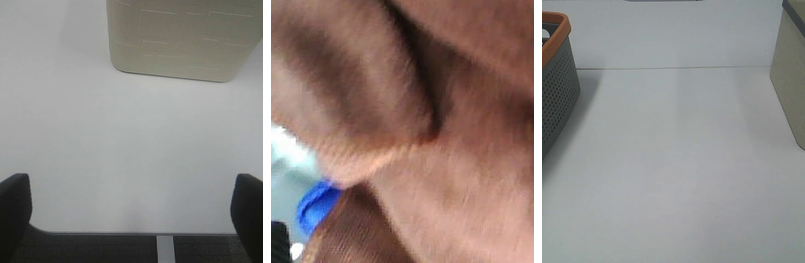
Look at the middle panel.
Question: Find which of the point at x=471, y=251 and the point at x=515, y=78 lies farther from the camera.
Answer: the point at x=471, y=251

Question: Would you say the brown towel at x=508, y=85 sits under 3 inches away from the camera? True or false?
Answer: false

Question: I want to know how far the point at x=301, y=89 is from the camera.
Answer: approx. 6.3 inches

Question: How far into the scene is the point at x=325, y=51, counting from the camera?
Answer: approx. 6.1 inches

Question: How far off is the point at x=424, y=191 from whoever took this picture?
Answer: approx. 6.9 inches

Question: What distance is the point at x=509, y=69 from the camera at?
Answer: approx. 5.2 inches

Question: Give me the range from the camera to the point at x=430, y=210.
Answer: approx. 7.1 inches

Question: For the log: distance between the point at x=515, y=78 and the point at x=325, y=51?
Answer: approx. 2.0 inches

